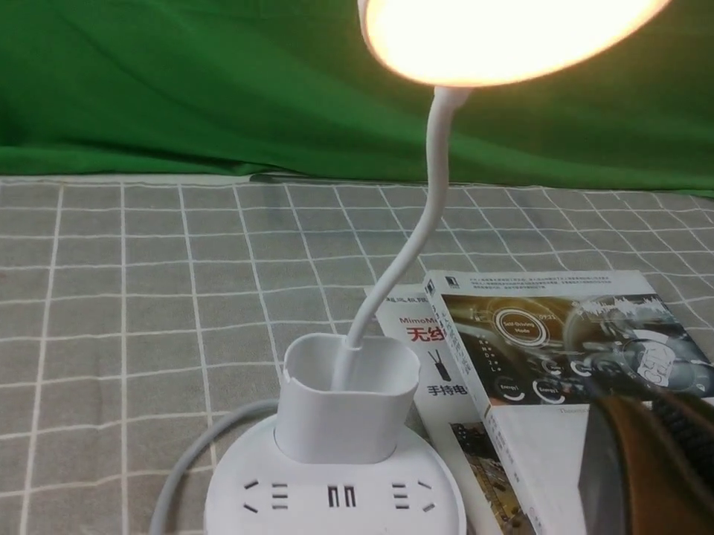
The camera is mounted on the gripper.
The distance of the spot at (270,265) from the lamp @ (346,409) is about 9.0 inches.
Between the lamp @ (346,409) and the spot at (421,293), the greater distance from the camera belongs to the spot at (421,293).
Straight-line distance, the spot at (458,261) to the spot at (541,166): 7.8 inches.
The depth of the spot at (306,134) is 25.4 inches.
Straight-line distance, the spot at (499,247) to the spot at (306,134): 8.3 inches.
